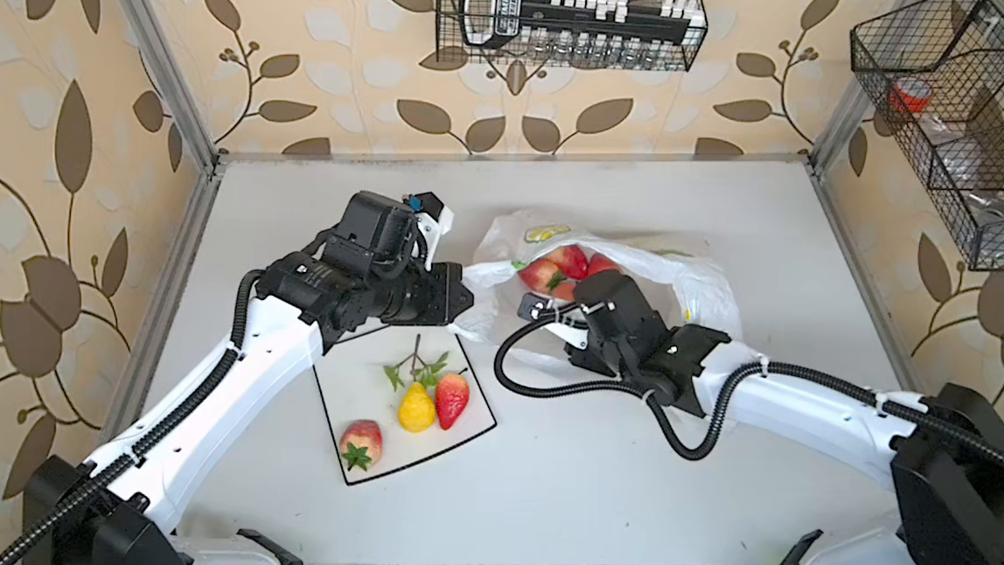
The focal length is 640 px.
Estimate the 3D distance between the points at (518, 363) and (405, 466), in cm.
21.2
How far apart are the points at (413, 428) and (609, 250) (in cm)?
35.8
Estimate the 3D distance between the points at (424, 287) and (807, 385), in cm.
36.6
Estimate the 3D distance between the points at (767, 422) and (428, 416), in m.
0.447
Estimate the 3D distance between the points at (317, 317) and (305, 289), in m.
0.033
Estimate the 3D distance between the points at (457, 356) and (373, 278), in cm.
36.8
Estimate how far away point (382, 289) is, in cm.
63.4
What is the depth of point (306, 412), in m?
0.906
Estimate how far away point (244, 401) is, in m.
0.471
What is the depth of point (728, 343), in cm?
61.3
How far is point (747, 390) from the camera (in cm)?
56.3
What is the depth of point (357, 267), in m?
0.595
